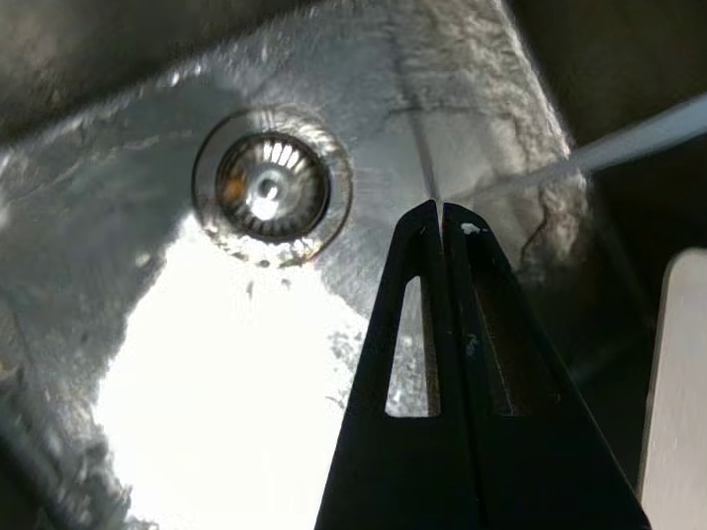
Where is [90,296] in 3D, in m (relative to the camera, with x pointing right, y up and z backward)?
(-0.177, -0.020, -0.442)

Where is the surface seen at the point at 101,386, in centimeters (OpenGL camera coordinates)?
(-17.1, -8.2, -44.8)

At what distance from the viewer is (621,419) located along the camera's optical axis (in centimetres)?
45.7

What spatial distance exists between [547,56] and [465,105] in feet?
0.253

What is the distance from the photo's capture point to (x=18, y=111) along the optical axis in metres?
0.391

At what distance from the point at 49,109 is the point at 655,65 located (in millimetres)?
400

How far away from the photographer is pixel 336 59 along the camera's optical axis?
0.479 meters

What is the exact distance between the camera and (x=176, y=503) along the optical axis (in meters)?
0.468

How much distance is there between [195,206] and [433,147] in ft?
0.618

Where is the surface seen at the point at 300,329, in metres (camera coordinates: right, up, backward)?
(-0.039, -0.048, -0.485)

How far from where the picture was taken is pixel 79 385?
44.4 centimetres

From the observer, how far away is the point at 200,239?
0.461 metres

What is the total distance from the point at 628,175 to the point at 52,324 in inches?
17.21

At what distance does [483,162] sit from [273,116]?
17.3 cm

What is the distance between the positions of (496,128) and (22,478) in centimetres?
42.7

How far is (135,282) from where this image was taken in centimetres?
45.0

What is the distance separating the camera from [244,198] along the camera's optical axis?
468 mm

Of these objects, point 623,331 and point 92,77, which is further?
point 623,331

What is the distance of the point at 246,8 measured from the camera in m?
0.421
